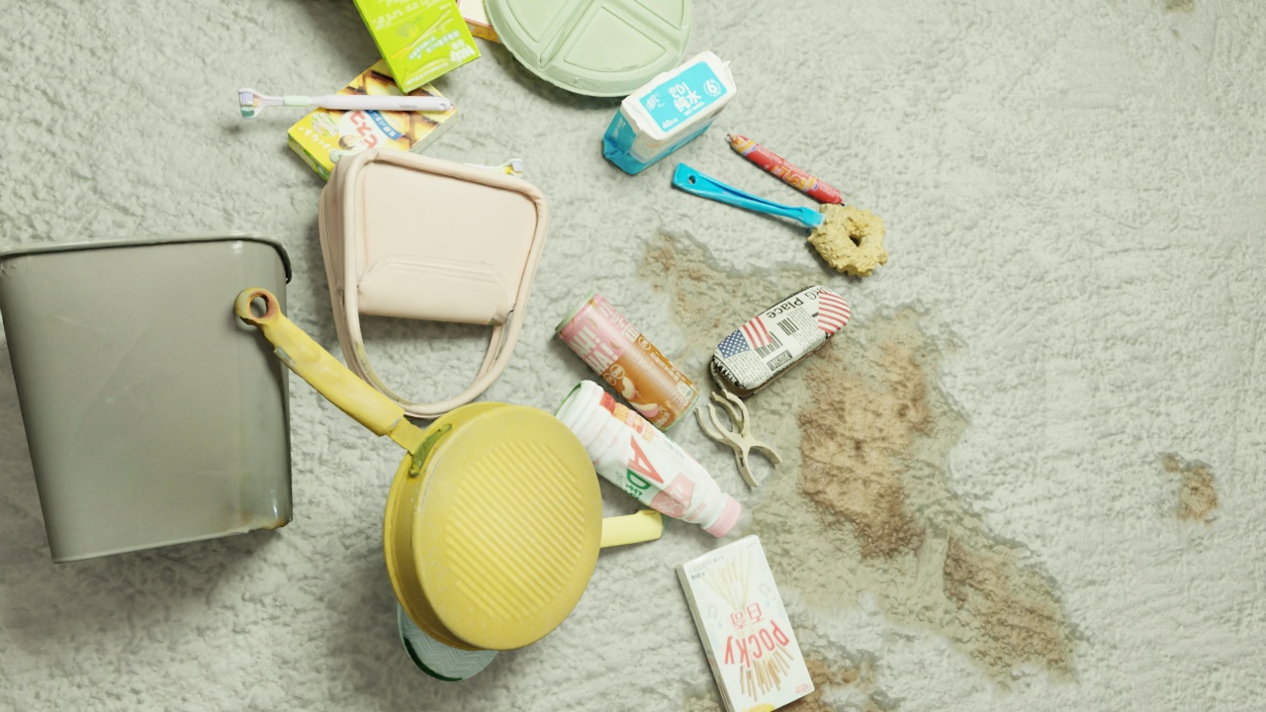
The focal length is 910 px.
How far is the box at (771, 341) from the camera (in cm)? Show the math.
Opposite edges: (717, 382), (838, 294)
Physical size across the view ≈ 15.3 cm
Apparent size = √((838 - 717)² + (382 - 294)²) = 150 px
Depth = focal length × physical size / apparent size = 910 × 15.3 / 150 = 92.8 cm
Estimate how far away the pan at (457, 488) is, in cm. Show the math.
Opposite edges: (263, 288), (469, 650)
Physical size across the view ≈ 31.9 cm
Apparent size = √((469 - 263)² + (650 - 288)²) = 417 px
Depth = focal length × physical size / apparent size = 910 × 31.9 / 417 = 69.6 cm
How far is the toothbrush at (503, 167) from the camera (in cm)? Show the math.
Opposite edges: (329, 159), (523, 167)
Physical size across the view ≈ 18.5 cm
Apparent size = √((523 - 329)² + (167 - 159)²) = 194 px
Depth = focal length × physical size / apparent size = 910 × 18.5 / 194 = 86.8 cm
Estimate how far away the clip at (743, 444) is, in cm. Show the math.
Opposite edges: (714, 391), (777, 465)
Physical size across the view ≈ 9.8 cm
Apparent size = √((777 - 714)² + (465 - 391)²) = 97 px
Depth = focal length × physical size / apparent size = 910 × 9.8 / 97 = 91.9 cm
